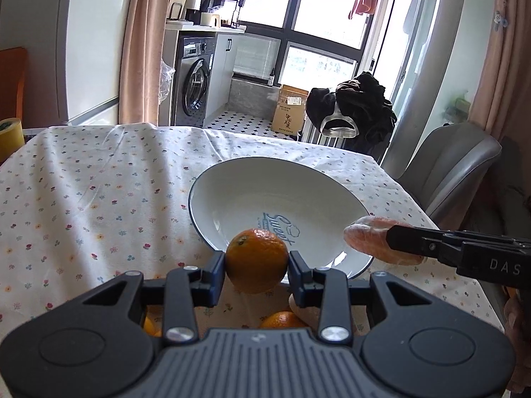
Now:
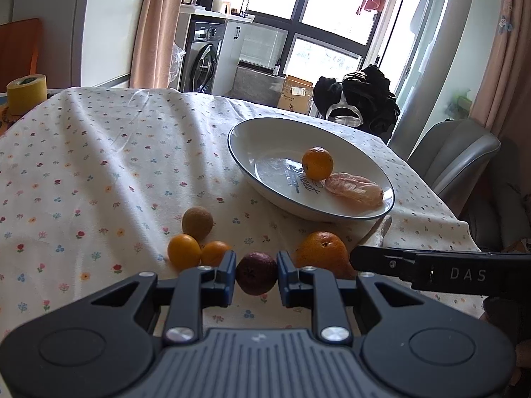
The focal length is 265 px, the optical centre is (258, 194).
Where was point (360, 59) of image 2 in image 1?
[355, 64]
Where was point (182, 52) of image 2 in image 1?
[172, 70]
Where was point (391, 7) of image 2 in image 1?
[383, 9]
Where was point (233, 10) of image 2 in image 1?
[223, 22]
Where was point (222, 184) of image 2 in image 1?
[186, 244]
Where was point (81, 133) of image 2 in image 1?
[50, 189]
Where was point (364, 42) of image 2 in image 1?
[358, 47]
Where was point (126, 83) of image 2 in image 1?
[115, 107]
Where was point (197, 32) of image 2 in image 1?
[186, 48]
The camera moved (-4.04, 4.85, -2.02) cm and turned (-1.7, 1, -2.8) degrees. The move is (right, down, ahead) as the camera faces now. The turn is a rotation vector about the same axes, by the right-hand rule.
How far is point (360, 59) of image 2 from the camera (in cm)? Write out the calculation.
Same point in image 1: (355, 64)
Lens distortion: too large to triangulate
Depth by eye ≈ 236.5 cm
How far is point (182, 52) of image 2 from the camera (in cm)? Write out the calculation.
Same point in image 1: (172, 70)
Lens distortion: too large to triangulate
Depth by eye ≈ 127.6 cm
